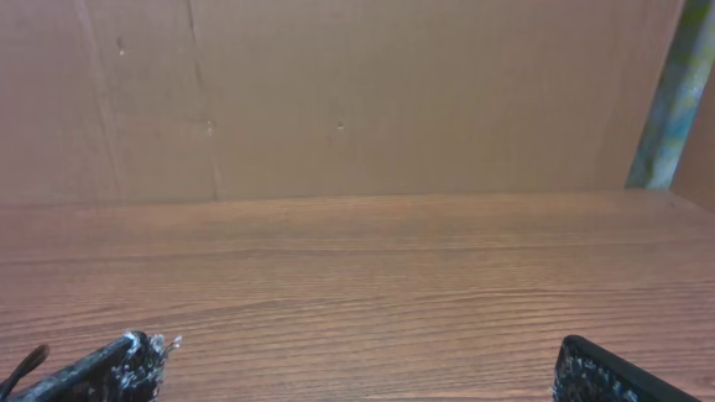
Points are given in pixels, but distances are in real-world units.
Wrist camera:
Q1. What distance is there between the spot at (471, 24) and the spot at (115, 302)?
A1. 54.8 centimeters.

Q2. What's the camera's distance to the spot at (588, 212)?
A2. 58.5 centimeters.

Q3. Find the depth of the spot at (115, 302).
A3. 40.5 centimeters.

